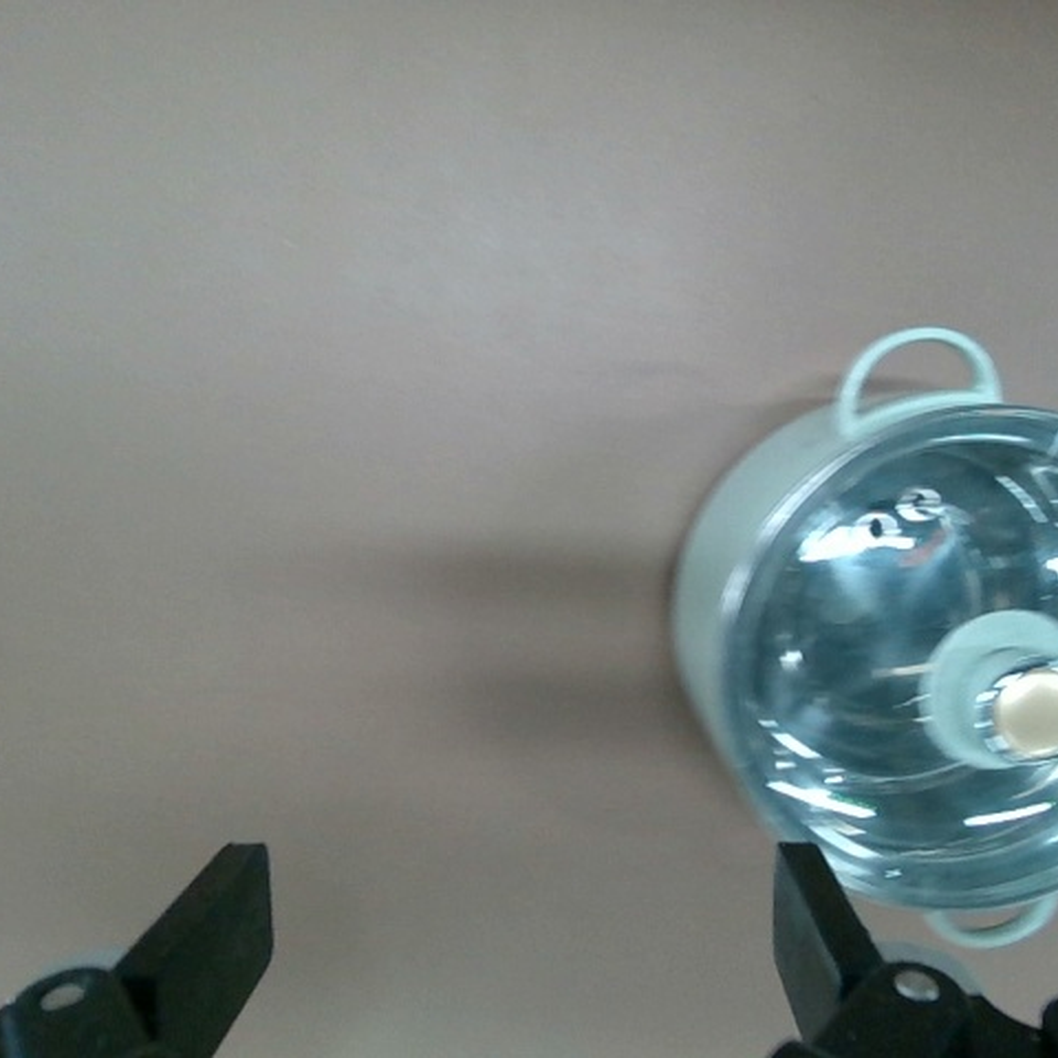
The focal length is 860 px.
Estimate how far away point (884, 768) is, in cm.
47.1
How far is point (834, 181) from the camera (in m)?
0.478
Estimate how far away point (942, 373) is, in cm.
49.7
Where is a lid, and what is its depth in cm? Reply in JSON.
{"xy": [979, 671], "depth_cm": 34.3}
